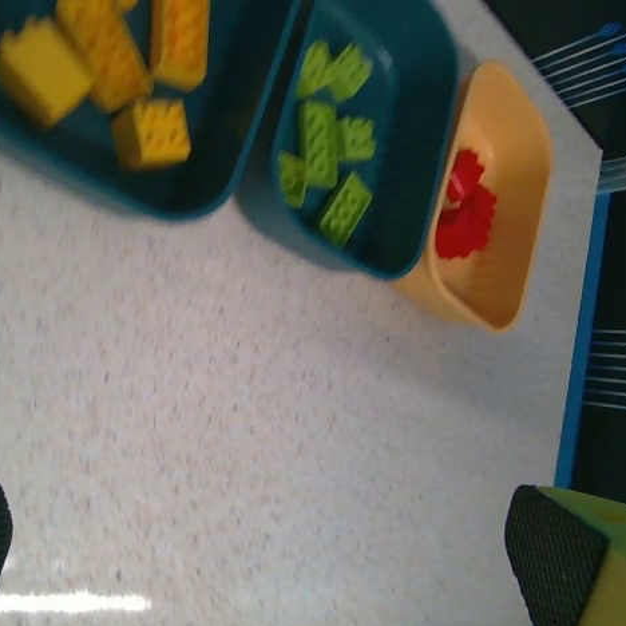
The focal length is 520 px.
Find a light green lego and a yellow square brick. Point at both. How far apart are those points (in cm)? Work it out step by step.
Light green lego: pixel (349, 201), depth ≈ 44.1 cm
Yellow square brick: pixel (150, 133), depth ≈ 30.7 cm
Difference in the image plane ≈ 14.4 cm
Depth difference = 44.1 - 30.7 = 13.4 cm
Straight-line distance = √(difference in the image plane² + depth difference²) = √(14.4² + 13.4²) = 19.7 cm
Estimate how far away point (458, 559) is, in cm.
56.5
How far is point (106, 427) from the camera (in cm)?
33.5
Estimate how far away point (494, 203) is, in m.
0.57
